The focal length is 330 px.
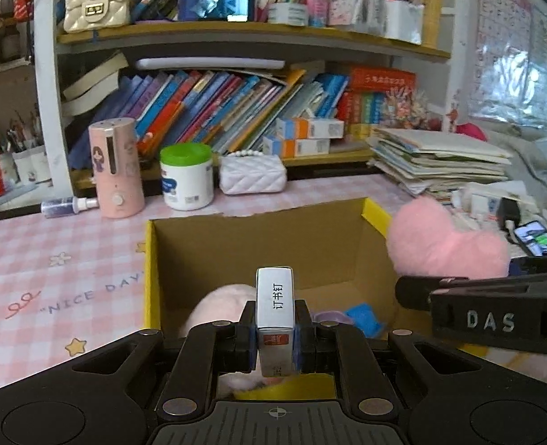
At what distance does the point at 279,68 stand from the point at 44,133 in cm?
51.2

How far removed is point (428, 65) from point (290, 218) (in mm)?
776

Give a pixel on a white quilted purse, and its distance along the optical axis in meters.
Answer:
(253, 174), 0.624 meters

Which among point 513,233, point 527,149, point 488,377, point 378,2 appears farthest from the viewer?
point 527,149

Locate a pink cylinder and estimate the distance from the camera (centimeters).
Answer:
(116, 169), 50.8 centimeters

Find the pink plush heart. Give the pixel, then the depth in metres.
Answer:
(444, 241), 0.164 metres

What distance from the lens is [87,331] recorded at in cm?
32.4

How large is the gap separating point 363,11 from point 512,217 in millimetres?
525

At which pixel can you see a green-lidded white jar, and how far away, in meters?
(186, 176), 0.551 meters

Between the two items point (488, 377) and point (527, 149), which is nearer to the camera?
point (488, 377)

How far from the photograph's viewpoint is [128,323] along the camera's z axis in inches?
13.51

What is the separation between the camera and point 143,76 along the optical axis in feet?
2.017

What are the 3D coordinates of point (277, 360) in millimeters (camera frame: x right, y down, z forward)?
(1, 53, 121)

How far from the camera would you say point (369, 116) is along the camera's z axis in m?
0.879

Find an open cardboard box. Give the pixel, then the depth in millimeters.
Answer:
(259, 241), 356 millimeters

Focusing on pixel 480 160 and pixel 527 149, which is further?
pixel 527 149

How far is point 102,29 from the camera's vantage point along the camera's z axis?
18.70 inches

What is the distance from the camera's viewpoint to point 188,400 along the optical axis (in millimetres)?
60

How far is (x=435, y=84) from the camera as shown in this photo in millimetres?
813

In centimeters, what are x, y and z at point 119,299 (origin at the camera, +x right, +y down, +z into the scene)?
(-19.1, 9.5, 37.6)

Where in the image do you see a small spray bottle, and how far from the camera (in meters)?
[67,205], 0.543 meters

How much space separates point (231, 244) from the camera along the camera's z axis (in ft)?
1.138

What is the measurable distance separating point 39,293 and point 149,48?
504 mm
